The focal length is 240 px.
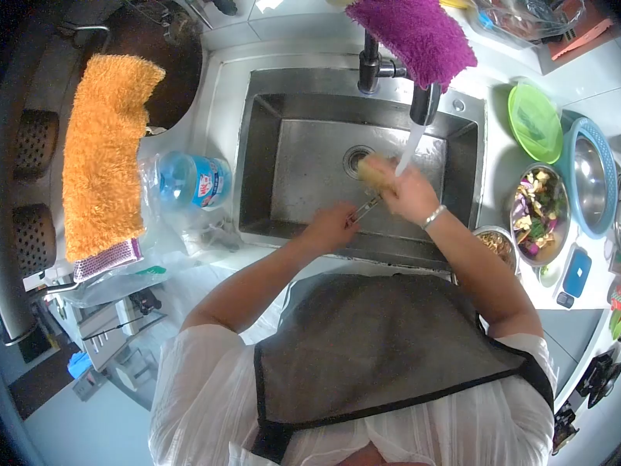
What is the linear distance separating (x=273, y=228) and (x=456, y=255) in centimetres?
58.2

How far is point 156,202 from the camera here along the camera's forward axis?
248 mm

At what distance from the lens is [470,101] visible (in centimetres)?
42.4

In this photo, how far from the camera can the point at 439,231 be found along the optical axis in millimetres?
351

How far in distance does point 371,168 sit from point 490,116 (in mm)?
378

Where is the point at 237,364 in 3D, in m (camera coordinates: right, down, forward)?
(-0.080, 0.139, 0.219)

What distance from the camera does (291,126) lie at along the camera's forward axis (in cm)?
73.3

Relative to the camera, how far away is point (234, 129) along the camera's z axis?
0.540m

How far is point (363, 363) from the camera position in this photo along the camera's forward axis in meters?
0.201

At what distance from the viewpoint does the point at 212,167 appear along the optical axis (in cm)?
47.2

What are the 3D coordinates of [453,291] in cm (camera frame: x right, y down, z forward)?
(22.5, 9.2, 31.9)

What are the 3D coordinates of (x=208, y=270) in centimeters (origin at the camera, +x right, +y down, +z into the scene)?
(-79.7, 28.4, 171.3)

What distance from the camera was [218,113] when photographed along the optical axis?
541 mm

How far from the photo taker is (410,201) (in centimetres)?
37.7
